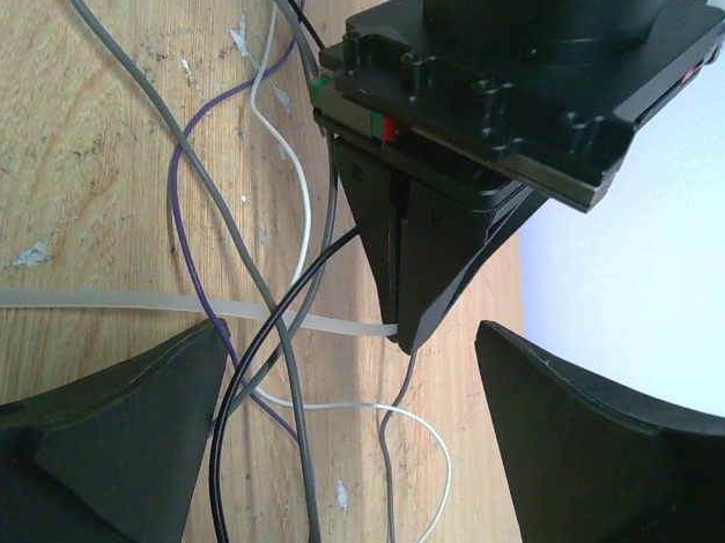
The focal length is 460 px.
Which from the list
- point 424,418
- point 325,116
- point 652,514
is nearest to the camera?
point 652,514

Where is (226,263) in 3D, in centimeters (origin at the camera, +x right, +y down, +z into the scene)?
(-4.8, -0.3, 16.1)

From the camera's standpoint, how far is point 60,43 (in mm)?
119

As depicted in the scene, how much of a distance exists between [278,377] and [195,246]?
62 millimetres

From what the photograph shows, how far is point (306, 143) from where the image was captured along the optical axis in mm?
209

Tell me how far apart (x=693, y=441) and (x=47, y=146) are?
0.144 metres

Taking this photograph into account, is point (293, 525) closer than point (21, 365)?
No

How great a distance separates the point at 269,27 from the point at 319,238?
0.093 meters

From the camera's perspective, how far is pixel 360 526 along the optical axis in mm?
221

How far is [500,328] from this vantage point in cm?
13.4

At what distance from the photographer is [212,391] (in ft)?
0.436

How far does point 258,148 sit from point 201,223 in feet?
0.145

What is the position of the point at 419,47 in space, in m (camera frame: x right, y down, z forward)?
(0.014, -0.054, 0.109)

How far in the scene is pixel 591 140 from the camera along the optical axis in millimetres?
88

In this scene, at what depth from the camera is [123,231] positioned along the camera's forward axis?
0.424ft

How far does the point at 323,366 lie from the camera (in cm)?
20.7

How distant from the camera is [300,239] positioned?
7.84 inches

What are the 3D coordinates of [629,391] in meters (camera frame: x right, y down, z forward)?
(0.053, 0.024, 0.089)

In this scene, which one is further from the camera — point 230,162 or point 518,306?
point 518,306

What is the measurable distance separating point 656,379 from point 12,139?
654 mm

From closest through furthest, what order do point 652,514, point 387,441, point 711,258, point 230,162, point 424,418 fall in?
point 652,514, point 230,162, point 387,441, point 424,418, point 711,258

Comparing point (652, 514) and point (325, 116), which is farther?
point (325, 116)

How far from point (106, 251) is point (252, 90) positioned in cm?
9.1
